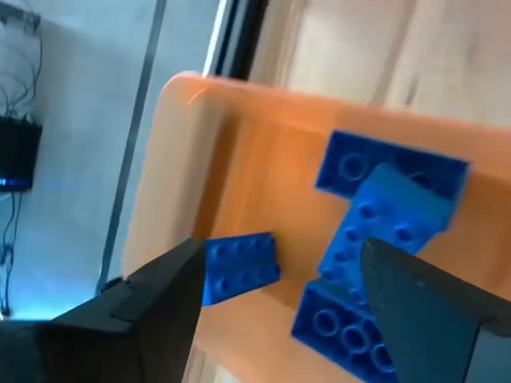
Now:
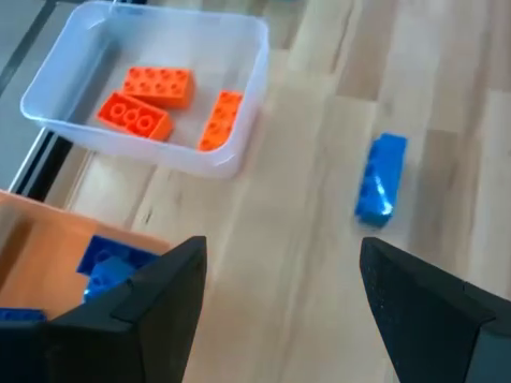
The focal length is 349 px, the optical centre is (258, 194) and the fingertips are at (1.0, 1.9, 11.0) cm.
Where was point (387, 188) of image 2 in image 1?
out of view
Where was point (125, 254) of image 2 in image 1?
[390, 159]
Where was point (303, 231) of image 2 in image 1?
out of view
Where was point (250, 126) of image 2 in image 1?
out of view
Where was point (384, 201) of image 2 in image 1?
out of view
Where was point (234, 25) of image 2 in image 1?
out of view
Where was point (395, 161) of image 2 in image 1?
out of view
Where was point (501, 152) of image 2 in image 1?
out of view
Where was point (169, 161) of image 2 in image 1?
out of view
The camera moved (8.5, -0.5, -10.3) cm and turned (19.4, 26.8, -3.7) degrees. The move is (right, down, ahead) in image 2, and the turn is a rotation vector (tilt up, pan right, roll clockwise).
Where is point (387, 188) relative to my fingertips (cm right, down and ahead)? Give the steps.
Same point in image 1: out of view, so can't triangulate
Depth by eye ≈ 25.1 cm
Right of the camera = (x − centre x) × depth ÷ focal length = (387 − 258) × 25.1 ÷ 349 = 9.3 cm
Down from the camera = (y − centre y) × depth ÷ focal length = (188 − 194) × 25.1 ÷ 349 = -0.4 cm
From the fingertips = (right, down, depth) − fingertips = (9.3, -0.4, 25.1) − (1.0, 1.9, 11.0) = (8.3, -2.3, 14.1) cm
Between the fingers? no
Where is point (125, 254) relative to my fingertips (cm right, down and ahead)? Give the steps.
Same point in image 1: (390, 159)
Lens distortion: small
Corrected for the turn = (390, 159) rotated by (-19.4, -26.8, 3.7) degrees = (219, 283)
Shift in x = 219 − 125 = 94 px
Pixels from centre = 219 − 258 = -39 px
Depth = (focal length × move right − pixels from centre × move ahead) ÷ shift = (349 × 8.5 − (-39) × (-10.3)) ÷ 94 = (2966.5 − 401.7) ÷ 94 = 2564.8 ÷ 94 = 27.3 cm
Right of the camera = (x − centre x) × depth ÷ focal length = (125 − 258) × 27.3 ÷ 349 = -10.4 cm
Down from the camera = (y − centre y) × depth ÷ focal length = (254 − 194) × 27.3 ÷ 349 = 4.7 cm
From the fingertips = (right, down, depth) − fingertips = (-10.4, 4.7, 27.3) − (1.0, 1.9, 11.0) = (-11.4, 2.8, 16.3) cm
Between the fingers? no
